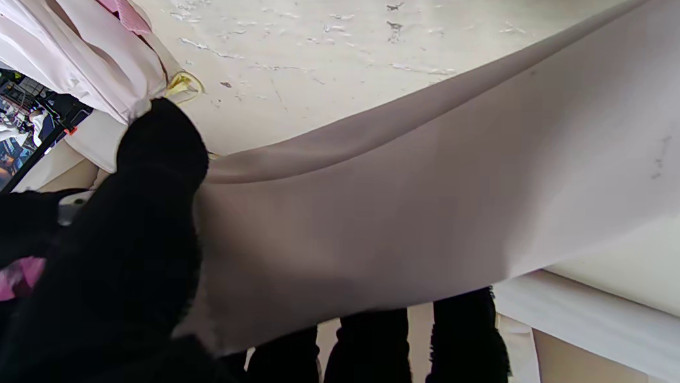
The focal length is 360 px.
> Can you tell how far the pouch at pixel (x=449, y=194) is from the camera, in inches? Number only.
4.3
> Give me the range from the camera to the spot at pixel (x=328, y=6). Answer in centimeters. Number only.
23.9
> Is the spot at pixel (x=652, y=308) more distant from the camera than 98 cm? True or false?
False.
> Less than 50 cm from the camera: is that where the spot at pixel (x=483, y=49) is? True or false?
True.
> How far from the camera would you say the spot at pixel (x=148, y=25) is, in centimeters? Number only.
38.9
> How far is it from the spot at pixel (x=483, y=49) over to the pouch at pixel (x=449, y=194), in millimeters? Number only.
144
